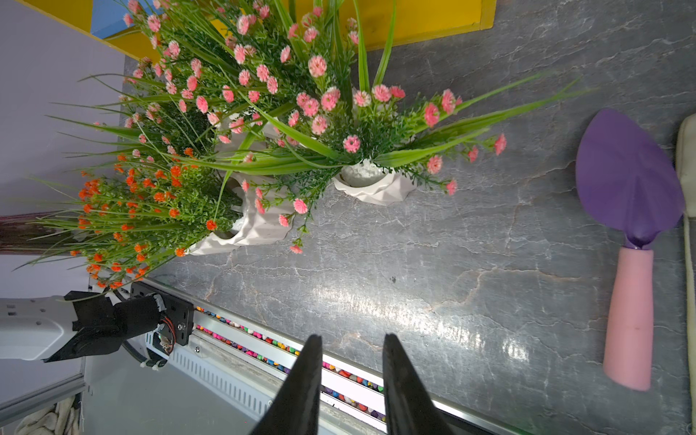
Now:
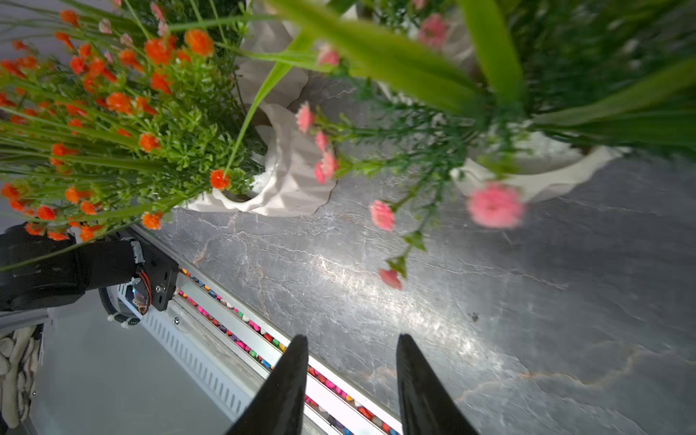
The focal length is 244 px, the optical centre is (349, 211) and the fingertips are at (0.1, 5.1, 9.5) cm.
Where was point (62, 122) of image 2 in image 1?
[124, 211]
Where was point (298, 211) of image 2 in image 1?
[271, 238]
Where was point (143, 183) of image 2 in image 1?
[171, 236]
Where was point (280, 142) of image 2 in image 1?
[248, 195]
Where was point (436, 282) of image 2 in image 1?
[368, 263]
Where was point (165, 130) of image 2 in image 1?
[180, 204]
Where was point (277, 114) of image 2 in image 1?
[244, 179]
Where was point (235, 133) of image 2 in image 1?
[218, 196]
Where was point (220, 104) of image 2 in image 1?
[208, 183]
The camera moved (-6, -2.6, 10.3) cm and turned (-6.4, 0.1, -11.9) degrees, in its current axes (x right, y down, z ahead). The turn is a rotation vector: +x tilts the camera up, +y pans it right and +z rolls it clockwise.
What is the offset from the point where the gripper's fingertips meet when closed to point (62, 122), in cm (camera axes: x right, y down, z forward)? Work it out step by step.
Same point in image 1: (124, 211)
Lens distortion: small
Without the rotation = (124, 211) rotated by (6.4, -0.1, 11.9) degrees = (127, 136)
Shift in x = 127 - 62 = 65 px
Pixels from centre = 127 - 349 = -222 px
Depth = (focal length · move right - pixels from centre · move ahead) / shift = (244 · (-6) - (-222) · 10.3) / 65 = (-1464 - (-2286.6)) / 65 = 822.6 / 65 = 12.7 cm
Right of the camera ≈ -15.1 cm
Down from the camera ≈ -4.3 cm
From the fingertips = (right, down, depth) - fingertips = (-15.1, -4.3, 12.7) - (0.1, 5.1, 9.5) = (-15.2, -9.4, 3.2) cm
Would closing now pinch that exact spot? no
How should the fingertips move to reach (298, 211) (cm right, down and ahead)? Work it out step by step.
Same point in image 1: (271, 238)
Lens distortion: small
Without the rotation = (271, 238) rotated by (6.4, -0.1, 11.9) degrees = (270, 194)
Shift in x = 270 - 298 = -28 px
Pixels from centre = 270 - 349 = -79 px
Depth = (focal length · move right - pixels from centre · move ahead) / shift = (244 · (-6) - (-79) · 10.3) / (-28) = (-1464 - (-813.7)) / (-28) = -650.3 / (-28) = 23.2 cm
Right of the camera = (x - centre x) · depth / focal length = (298 - 349) · 23.2 / 244 = -4.8 cm
Down from the camera = (y - centre y) · depth / focal length = (211 - 211) · 23.2 / 244 = 0.0 cm
From the fingertips = (right, down, depth) - fingertips = (-4.8, 0.0, 23.2) - (0.1, 5.1, 9.5) = (-4.9, -5.1, 13.7) cm
Would closing now pinch that exact spot? no
